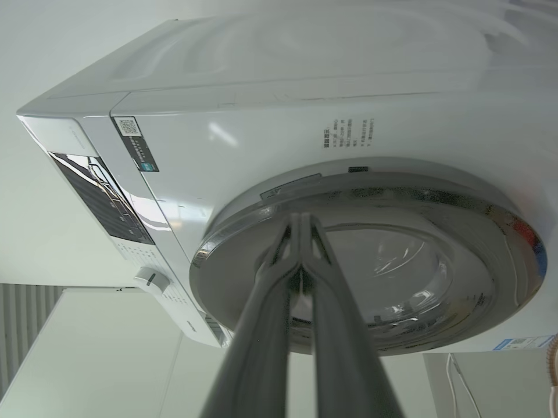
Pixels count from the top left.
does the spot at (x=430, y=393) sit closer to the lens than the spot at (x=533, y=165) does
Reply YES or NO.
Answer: NO
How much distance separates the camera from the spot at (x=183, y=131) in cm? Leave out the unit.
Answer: 28.6
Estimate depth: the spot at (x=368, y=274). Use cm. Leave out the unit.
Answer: 50.2
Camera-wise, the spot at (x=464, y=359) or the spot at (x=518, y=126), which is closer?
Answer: spot at (x=518, y=126)
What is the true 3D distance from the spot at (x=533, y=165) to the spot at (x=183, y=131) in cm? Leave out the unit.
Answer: 36.4
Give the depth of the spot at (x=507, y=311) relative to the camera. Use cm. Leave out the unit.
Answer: 40.6
